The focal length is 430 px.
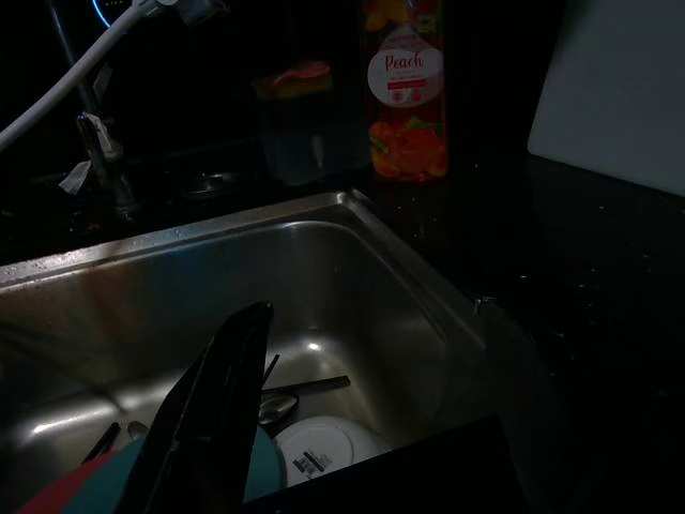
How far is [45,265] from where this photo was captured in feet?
1.632

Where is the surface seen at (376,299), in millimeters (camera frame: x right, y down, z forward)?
(37, 55, 441)

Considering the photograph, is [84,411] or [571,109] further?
[84,411]

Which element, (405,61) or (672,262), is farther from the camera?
(405,61)

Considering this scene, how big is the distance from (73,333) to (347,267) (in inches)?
13.24

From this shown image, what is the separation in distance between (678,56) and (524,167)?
16.3 cm

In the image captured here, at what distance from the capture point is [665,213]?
0.352 m

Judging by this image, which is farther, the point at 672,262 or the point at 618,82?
the point at 618,82

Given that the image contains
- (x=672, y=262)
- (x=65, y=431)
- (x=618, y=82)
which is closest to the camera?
(x=672, y=262)

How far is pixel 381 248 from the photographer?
1.406 ft

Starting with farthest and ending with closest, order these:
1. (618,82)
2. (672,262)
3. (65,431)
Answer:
(65,431), (618,82), (672,262)

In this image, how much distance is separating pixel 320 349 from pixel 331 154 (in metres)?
0.254

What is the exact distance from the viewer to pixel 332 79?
0.517 m

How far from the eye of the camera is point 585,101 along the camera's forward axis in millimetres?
459

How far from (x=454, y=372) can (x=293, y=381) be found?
0.321m

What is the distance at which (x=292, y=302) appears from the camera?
0.562 meters

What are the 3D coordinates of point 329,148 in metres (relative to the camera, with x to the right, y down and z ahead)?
(-0.014, -0.123, 0.551)

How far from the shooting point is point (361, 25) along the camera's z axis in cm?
44.6

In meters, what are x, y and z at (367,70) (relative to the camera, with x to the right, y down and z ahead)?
(0.029, -0.184, 0.458)

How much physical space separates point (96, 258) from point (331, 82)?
1.128 ft

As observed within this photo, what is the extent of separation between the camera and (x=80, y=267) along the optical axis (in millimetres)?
497

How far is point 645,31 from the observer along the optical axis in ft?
1.322

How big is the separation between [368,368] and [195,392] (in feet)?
1.486
